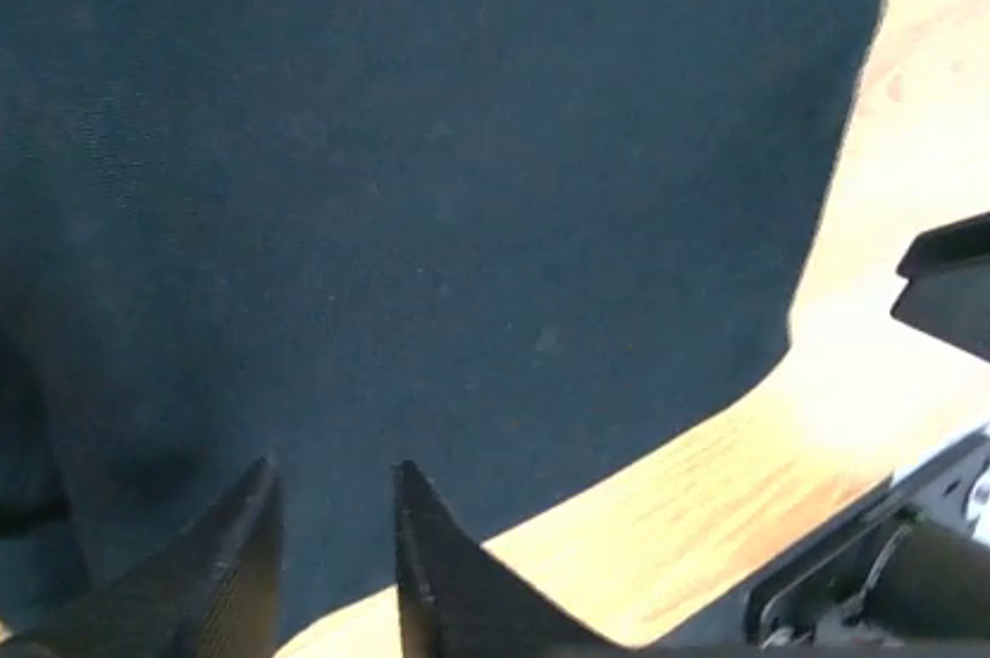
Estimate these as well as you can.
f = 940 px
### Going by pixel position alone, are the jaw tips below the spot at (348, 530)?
No.

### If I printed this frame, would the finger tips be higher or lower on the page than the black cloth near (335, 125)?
Lower.

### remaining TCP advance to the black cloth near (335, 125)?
Roughly 0.063 meters.

